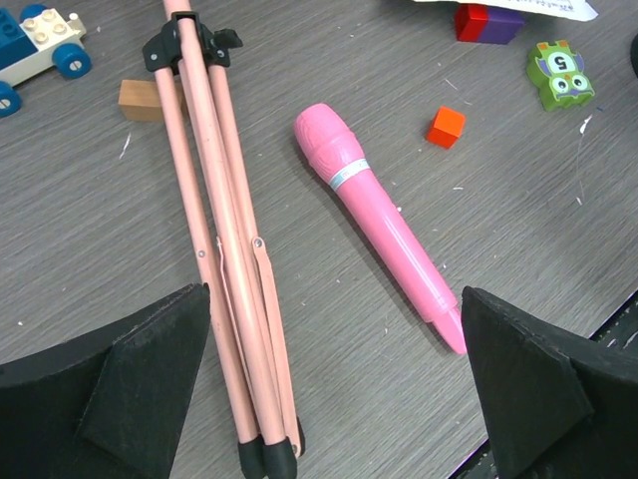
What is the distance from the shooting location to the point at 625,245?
15.57 inches

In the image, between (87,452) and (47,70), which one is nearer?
(87,452)

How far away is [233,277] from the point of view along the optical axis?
0.921 ft

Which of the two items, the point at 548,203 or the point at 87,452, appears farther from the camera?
the point at 548,203

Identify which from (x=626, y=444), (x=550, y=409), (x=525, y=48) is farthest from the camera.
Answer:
(x=525, y=48)

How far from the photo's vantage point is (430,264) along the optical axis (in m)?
0.34

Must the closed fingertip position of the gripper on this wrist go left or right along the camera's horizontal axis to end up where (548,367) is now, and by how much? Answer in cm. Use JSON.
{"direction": "right", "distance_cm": 4.1}

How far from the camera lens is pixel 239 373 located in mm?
295

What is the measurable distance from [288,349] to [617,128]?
0.41 meters

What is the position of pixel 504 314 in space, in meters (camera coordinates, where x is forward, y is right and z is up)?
(0.110, 0.049, -0.020)

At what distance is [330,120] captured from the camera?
35.2cm

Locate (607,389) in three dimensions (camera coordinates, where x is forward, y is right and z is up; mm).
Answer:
(66, 46, -24)

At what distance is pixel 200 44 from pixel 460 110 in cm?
24.9

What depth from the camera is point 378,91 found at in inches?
16.36

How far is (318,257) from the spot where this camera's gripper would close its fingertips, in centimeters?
21.4

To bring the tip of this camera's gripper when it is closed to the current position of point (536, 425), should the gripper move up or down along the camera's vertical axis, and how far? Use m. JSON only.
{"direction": "down", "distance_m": 0.022}

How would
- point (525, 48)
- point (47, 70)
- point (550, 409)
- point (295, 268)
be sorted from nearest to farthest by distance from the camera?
point (550, 409)
point (295, 268)
point (47, 70)
point (525, 48)

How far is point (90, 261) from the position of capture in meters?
0.34

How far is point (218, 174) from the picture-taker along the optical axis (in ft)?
0.95

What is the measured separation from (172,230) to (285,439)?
187 mm

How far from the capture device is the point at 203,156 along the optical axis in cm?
29.5

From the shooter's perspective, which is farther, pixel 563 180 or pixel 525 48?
pixel 525 48

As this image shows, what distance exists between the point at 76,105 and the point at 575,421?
1.394 ft

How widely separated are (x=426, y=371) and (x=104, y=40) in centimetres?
40.8

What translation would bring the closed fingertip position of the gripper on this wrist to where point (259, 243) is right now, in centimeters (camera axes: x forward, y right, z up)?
(17.7, -4.9, 1.5)

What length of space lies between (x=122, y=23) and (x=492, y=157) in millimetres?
371

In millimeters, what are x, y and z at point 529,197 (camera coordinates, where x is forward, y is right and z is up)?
(400, 201, 40)
